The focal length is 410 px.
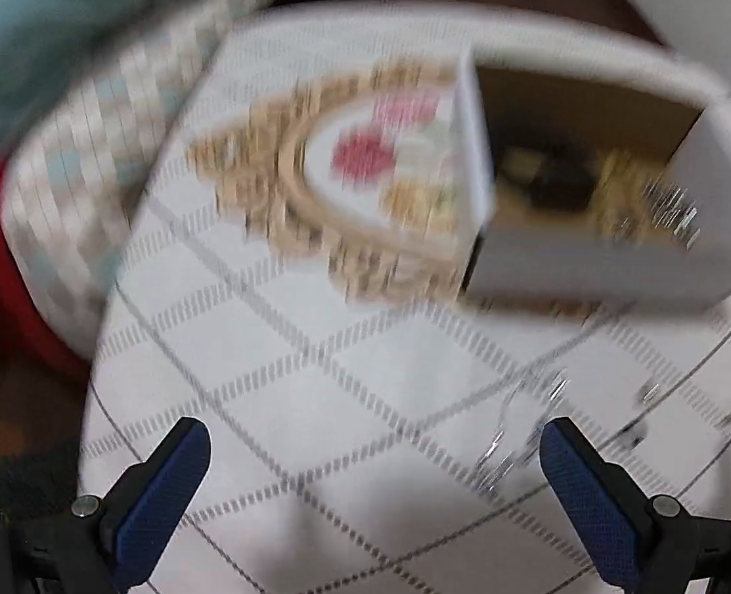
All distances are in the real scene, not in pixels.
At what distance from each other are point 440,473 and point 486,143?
19.6 centimetres

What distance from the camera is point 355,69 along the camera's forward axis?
28.9cm

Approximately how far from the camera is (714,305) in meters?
0.193

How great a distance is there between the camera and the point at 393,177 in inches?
9.57

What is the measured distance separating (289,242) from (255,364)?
7.3 cm

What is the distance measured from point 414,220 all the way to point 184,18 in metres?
0.362

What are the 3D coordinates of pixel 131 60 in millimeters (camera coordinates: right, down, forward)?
(-229, -230, 293)

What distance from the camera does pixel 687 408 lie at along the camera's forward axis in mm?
173

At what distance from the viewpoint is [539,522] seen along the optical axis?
16.3 cm

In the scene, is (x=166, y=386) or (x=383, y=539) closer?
(x=383, y=539)

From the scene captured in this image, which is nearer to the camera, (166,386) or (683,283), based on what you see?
(683,283)

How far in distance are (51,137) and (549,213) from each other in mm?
387

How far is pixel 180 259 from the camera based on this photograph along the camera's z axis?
233 mm

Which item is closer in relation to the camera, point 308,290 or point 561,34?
point 308,290

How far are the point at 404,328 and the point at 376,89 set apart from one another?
0.187 m

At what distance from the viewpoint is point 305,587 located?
0.160 meters

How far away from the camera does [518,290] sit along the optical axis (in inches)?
7.59

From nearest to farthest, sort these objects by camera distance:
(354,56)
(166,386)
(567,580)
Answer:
(567,580), (166,386), (354,56)

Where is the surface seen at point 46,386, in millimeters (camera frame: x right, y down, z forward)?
(-706, 192, 669)

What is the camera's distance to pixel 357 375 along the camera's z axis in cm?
19.9

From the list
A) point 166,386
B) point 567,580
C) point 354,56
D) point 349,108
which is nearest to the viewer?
point 567,580

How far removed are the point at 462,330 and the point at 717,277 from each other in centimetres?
14.9

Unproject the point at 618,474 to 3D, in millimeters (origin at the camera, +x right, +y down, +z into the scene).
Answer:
(58, 41, 73)
